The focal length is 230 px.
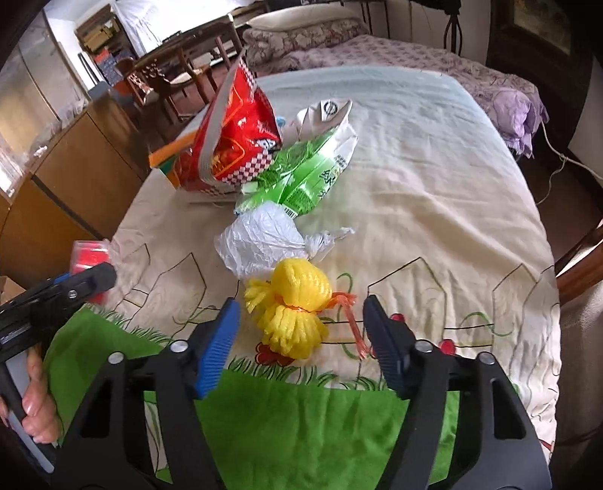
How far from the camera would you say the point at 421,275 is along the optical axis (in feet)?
0.435

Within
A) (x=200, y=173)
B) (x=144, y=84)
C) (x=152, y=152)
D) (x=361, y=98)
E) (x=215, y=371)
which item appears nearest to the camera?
(x=215, y=371)

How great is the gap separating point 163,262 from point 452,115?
1.149 ft

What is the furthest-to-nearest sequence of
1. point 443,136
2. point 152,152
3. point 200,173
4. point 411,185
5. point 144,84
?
1. point 152,152
2. point 144,84
3. point 443,136
4. point 411,185
5. point 200,173

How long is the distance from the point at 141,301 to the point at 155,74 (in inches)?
53.30

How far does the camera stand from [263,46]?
0.994m

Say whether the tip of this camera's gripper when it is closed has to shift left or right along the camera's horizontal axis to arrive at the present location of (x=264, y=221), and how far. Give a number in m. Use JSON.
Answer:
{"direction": "left", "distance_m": 0.025}

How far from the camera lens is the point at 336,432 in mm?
87

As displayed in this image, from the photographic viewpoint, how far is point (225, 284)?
161 mm

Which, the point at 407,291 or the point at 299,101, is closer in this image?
the point at 407,291

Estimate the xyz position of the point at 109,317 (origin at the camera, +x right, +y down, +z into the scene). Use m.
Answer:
(-0.167, 0.067, 0.141)

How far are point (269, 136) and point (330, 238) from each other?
9.5cm

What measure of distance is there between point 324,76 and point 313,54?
867mm

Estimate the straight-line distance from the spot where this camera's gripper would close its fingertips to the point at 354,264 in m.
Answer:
0.042

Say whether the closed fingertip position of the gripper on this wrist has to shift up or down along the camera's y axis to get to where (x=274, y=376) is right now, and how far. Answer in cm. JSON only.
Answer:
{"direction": "down", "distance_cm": 3.9}

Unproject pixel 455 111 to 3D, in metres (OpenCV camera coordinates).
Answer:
(0.190, -0.162, 0.208)

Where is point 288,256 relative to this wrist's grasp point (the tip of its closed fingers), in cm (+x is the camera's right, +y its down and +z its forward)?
(-0.9, -2.7, 1.2)

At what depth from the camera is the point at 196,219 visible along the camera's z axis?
0.658ft

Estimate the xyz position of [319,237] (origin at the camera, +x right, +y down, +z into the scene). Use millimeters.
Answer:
(11, -3, 157)

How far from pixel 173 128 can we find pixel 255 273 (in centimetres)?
185.5

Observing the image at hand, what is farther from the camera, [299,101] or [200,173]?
[299,101]

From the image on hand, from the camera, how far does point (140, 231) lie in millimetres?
218

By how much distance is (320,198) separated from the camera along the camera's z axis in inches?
7.00

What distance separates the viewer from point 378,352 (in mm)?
85

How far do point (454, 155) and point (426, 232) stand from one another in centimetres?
10.0

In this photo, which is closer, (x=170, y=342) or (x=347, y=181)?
(x=170, y=342)

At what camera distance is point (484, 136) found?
0.179 m
